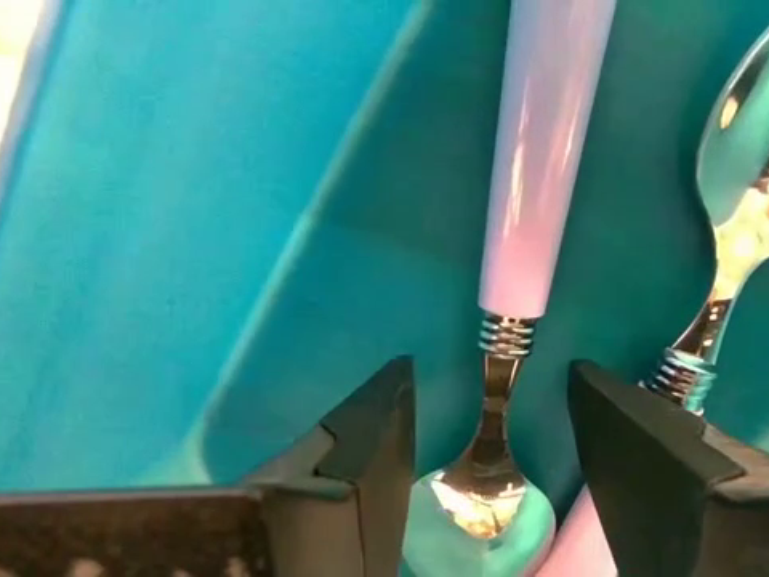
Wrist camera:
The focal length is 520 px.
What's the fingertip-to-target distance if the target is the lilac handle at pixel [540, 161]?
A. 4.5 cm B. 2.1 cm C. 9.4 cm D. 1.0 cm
A. 4.5 cm
